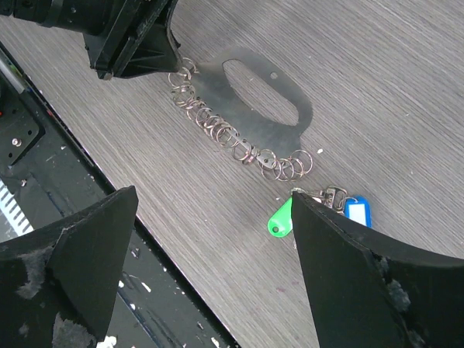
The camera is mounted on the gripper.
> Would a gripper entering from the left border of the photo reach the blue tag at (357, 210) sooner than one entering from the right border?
no
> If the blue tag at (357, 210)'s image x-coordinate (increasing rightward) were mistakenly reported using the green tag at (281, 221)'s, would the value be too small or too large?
too small
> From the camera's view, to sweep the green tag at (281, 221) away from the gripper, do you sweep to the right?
yes
